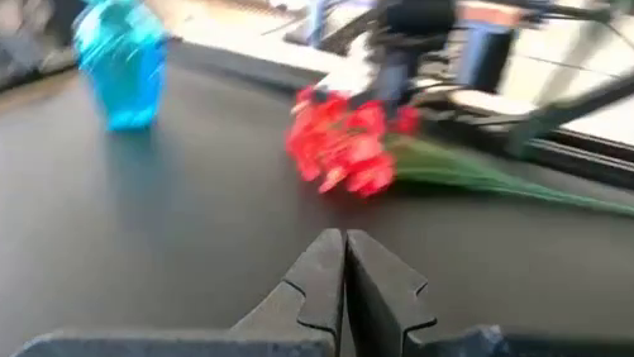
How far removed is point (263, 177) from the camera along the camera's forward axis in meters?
0.354

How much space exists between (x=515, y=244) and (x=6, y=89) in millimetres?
513

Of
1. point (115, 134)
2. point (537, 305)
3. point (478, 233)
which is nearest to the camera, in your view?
point (537, 305)

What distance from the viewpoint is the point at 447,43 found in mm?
413

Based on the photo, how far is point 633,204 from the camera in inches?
15.25

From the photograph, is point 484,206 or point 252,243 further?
point 484,206

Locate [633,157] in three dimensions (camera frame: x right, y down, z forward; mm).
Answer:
(335, -22, 437)

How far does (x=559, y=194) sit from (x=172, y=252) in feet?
1.095

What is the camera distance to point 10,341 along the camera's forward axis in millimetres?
206

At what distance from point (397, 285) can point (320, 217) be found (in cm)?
24.6

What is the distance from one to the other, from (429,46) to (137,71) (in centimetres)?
28.2

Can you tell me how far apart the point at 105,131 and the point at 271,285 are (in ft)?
0.806

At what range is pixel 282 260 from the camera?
0.276 m

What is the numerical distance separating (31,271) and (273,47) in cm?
47.2

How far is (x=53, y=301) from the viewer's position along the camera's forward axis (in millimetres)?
228

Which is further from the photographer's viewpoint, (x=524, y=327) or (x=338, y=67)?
(x=338, y=67)

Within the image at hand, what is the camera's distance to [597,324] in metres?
0.261

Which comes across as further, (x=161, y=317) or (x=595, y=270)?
(x=595, y=270)

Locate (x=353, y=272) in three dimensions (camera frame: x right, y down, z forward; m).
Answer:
(0.008, 0.020, 0.087)

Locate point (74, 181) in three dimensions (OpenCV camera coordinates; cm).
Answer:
(-19.2, 0.2, 31.9)

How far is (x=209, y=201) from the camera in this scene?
0.317 meters

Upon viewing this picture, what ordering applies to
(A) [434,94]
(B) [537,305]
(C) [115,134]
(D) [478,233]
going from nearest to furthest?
(B) [537,305] < (D) [478,233] < (C) [115,134] < (A) [434,94]

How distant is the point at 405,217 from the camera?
1.083 feet
